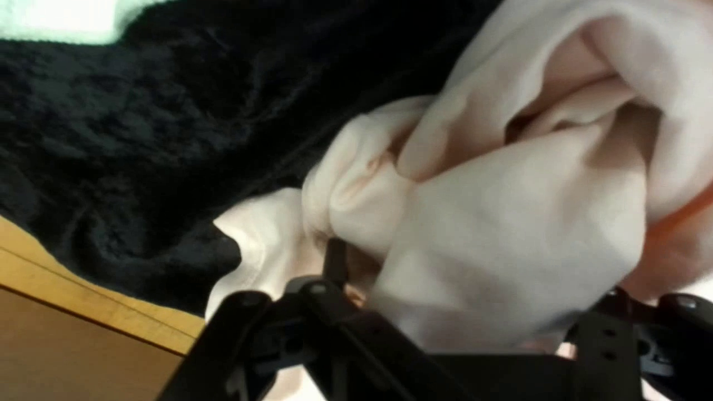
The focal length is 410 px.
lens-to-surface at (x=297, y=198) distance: 6.6 in
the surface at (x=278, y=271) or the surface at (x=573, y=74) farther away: the surface at (x=278, y=271)
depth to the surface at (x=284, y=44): 5.1 in
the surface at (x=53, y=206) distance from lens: 6.9 in
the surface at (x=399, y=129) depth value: 5.3 in
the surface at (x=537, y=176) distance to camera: 4.4 in
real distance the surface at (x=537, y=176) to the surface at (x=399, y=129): 1.8 in
